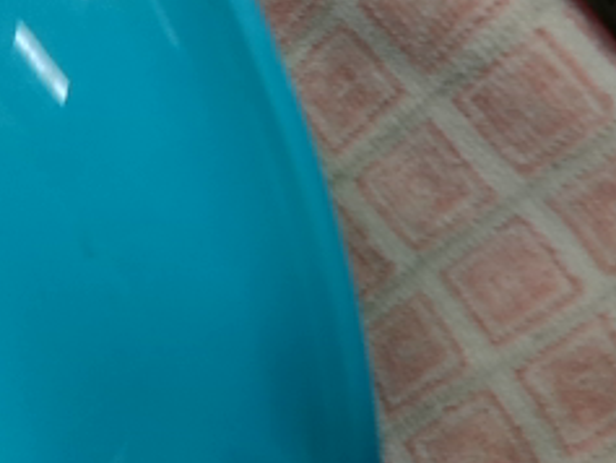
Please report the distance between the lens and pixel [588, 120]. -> In this image, the depth of pixel [588, 120] is roughly 12.9 cm.
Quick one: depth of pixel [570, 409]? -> The depth of pixel [570, 409] is 13.7 cm.
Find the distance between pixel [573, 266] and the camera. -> Pixel [573, 266] is at a depth of 13.6 cm.
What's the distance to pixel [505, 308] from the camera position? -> The estimated depth of pixel [505, 308] from the camera is 13.9 cm.
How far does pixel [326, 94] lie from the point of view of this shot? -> Pixel [326, 94] has a depth from the camera of 14.6 cm.
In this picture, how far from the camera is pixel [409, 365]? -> From the look of it, pixel [409, 365] is 14.6 cm from the camera.
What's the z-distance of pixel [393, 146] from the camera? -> Pixel [393, 146] appears at a camera distance of 14.2 cm.
